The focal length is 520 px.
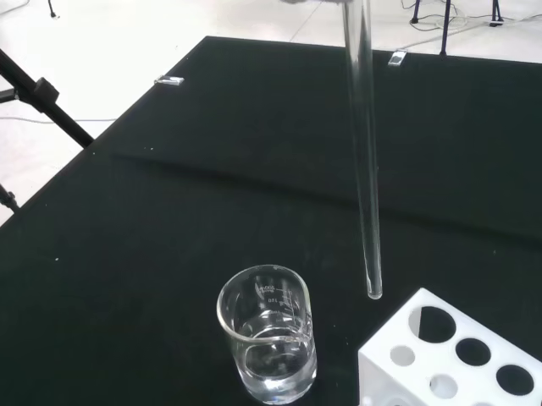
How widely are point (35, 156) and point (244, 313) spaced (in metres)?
1.75

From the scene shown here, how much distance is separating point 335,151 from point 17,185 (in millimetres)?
1526

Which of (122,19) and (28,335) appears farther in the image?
(122,19)

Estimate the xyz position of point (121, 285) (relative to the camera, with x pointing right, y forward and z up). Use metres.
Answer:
(-0.153, 0.523, -0.083)

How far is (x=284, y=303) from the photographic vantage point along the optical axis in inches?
16.36

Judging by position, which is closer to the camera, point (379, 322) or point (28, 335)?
point (379, 322)

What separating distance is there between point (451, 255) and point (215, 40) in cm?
57.4

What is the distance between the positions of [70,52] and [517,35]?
212.9 cm

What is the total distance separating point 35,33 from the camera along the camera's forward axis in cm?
286.7

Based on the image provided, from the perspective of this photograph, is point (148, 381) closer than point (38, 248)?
Yes

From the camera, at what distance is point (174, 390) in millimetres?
435

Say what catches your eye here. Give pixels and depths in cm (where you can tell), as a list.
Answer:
- beaker [268,342]
- rack [457,352]: 33.9 cm
- rod [365,169]

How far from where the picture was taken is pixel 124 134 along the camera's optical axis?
2.347 ft

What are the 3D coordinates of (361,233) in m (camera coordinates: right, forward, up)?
(0.090, 0.528, -0.031)

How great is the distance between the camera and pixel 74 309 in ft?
1.67

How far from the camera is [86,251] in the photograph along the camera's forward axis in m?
0.56

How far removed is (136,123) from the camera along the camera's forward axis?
73.1 centimetres

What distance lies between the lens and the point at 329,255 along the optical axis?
51.3 centimetres
